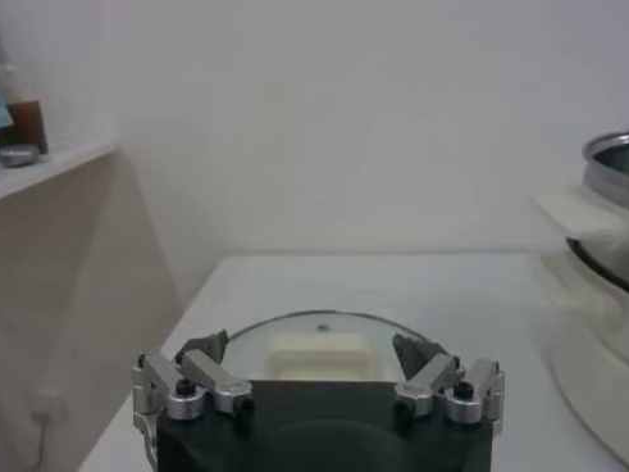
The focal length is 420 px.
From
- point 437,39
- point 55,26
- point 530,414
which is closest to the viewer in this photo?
point 530,414

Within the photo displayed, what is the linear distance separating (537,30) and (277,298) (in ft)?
1.581

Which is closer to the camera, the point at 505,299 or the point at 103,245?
the point at 505,299

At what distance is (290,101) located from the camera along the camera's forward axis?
0.624 m

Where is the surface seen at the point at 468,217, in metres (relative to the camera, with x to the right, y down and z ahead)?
(0.231, -0.028, 0.649)

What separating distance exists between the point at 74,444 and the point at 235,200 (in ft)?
2.497

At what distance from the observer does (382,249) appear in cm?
68.2

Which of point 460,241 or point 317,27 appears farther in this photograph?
point 460,241

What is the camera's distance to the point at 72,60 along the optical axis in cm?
64.5

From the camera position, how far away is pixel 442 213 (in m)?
0.652

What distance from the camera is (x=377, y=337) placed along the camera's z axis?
1.577 feet

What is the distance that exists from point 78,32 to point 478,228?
2.226 ft

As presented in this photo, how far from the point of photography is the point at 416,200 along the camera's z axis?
65.1 cm

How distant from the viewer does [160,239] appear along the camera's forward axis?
73.5 cm

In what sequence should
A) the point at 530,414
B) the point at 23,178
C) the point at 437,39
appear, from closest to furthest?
the point at 530,414 → the point at 23,178 → the point at 437,39

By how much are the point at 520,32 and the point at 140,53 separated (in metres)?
0.533

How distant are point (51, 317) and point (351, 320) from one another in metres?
0.668

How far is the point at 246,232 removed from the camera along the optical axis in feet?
2.323

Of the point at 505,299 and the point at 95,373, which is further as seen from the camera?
the point at 95,373

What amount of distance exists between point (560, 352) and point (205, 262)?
1.794 ft

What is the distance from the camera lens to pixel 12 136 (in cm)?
56.0

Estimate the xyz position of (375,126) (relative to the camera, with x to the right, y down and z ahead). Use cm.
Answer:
(8.9, -15.8, 62.0)

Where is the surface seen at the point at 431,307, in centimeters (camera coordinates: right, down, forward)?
(14.6, 8.9, 53.5)
